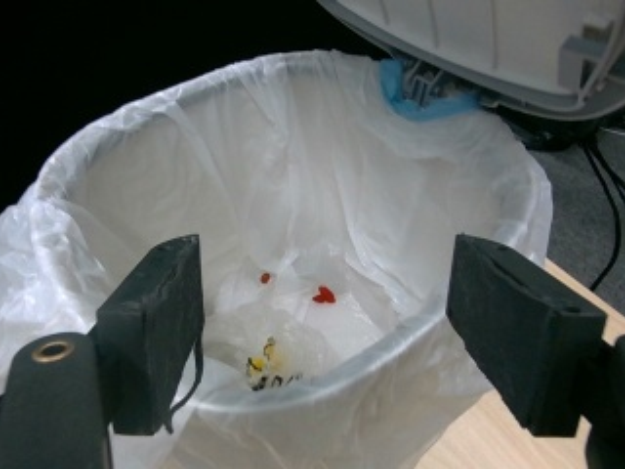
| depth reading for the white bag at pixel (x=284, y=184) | 31.7 centimeters |
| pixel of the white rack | Can't see any white rack |
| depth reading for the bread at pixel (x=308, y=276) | Bread not visible |
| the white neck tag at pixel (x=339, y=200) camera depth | Not visible |
